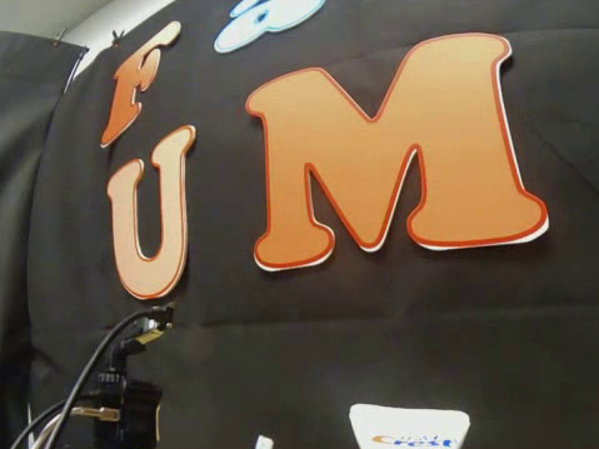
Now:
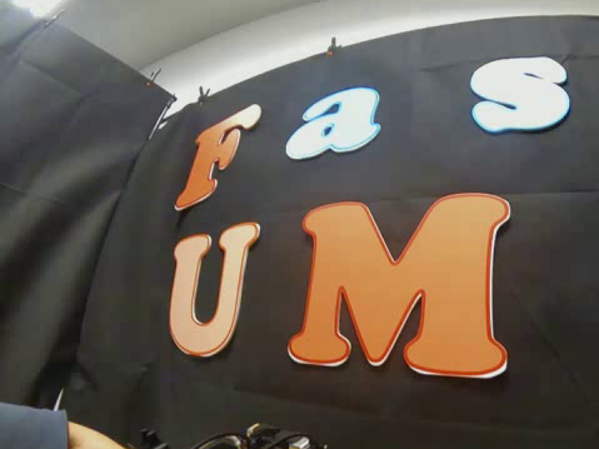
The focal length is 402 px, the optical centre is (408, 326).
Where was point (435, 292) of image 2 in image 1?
[434, 144]
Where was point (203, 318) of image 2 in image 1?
[149, 251]
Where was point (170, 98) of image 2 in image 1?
[81, 50]
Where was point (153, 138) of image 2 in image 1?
[68, 91]
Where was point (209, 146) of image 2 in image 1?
[128, 75]
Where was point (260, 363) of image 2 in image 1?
[226, 287]
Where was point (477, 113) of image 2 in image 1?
out of view
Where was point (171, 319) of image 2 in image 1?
[118, 266]
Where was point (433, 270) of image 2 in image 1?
[425, 120]
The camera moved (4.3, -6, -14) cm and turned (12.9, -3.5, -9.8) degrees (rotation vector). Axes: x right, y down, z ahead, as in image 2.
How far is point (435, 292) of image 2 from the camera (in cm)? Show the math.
Same point in image 1: (434, 144)
Lens distortion: too large to triangulate
Estimated depth ≈ 56.1 cm
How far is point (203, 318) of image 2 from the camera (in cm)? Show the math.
Same point in image 1: (149, 251)
Lens distortion: too large to triangulate
Estimated depth ≈ 74.9 cm
